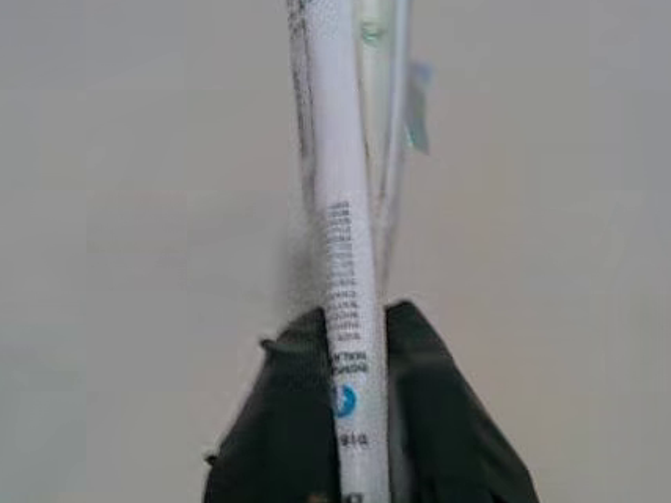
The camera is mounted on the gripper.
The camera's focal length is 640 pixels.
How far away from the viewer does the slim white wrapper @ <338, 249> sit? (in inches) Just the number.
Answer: 3.5
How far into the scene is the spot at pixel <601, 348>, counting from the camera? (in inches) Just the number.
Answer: 7.7
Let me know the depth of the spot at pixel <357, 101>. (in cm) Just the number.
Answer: 11.0
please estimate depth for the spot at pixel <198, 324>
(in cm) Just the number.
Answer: 20.6
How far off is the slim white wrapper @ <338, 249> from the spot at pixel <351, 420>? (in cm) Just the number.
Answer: 2.5
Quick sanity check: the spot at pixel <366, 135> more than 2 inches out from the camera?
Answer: Yes.
